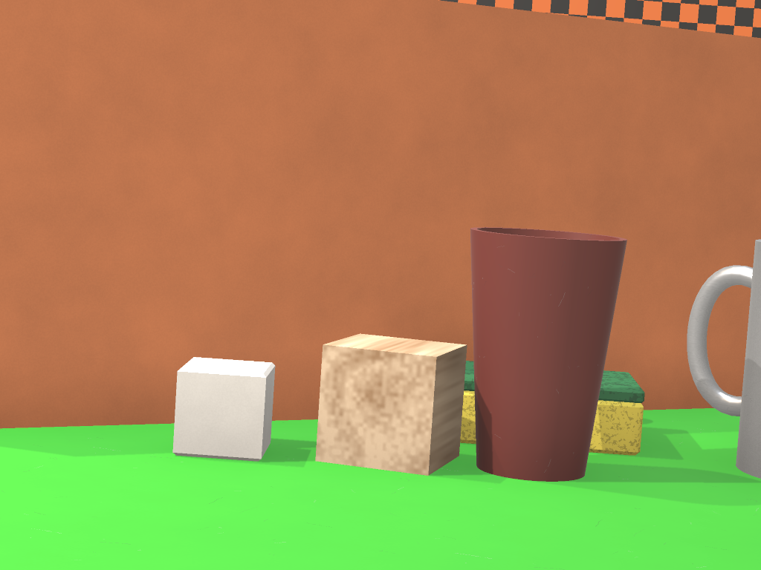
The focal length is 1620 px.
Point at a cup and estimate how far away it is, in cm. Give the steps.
Pixel: (539, 346)
Opposite edges: (473, 350), (605, 360)
Span in pixels = √((605 − 473)² + (360 − 350)²) = 132 px
Actual span ≈ 5.8 cm
Depth = focal length × actual span / span in pixels = 1620 × 5.8 / 132 = 71.2 cm
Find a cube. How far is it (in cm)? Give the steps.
Pixel: (224, 409)
Opposite edges: (175, 405), (272, 412)
Span in pixels = √((272 − 175)² + (412 − 405)²) = 97 px
Actual span ≈ 4.4 cm
Depth = focal length × actual span / span in pixels = 1620 × 4.4 / 97 = 73.5 cm
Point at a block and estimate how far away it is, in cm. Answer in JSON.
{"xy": [391, 403], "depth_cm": 71.5}
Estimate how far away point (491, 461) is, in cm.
72.4
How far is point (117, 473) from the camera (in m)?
0.675
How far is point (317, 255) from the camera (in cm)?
82.5
